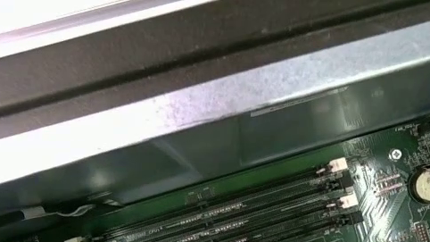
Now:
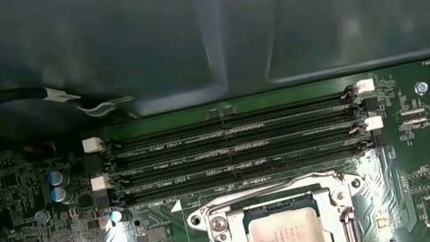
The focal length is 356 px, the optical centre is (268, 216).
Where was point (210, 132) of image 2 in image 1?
[190, 217]
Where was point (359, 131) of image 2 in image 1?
[336, 204]
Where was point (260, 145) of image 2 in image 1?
[240, 224]
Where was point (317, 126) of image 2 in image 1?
[294, 201]
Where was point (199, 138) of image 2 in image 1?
[179, 222]
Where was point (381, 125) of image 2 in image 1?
[356, 202]
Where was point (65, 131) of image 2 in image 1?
[47, 227]
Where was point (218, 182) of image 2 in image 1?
out of view
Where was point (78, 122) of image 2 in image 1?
[60, 220]
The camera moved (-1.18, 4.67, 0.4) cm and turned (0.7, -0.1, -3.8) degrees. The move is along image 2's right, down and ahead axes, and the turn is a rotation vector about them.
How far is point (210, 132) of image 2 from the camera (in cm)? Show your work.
Same point in image 1: (190, 217)
Lens distortion: small
Without the rotation = (190, 217) rotated by (-0.7, 0.1, 3.8) degrees = (191, 216)
Shift in y = 216 − 132 = 84 px
Pixels from centre = 216 − 216 = 0 px
Depth = (focal length × move down − pixels from centre × move ahead) / shift = (356 × 4.67 − 0 × 0.4) / 84 = (1662.52 − 0) / 84 = 1662.52 / 84 = 19.8 cm
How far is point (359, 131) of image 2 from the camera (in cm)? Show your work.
Same point in image 1: (336, 204)
Lens distortion: small
Without the rotation = (336, 204) rotated by (-0.7, 0.1, 3.8) degrees = (337, 213)
Shift in y = 213 − 131 = 82 px
Pixels from centre = 213 − 216 = -3 px
Depth = (focal length × move down − pixels from centre × move ahead) / shift = (356 × 4.67 − (-3) × 0.4) / 82 = (1662.52 − (-1.2)) / 82 = 1663.72 / 82 = 20.3 cm
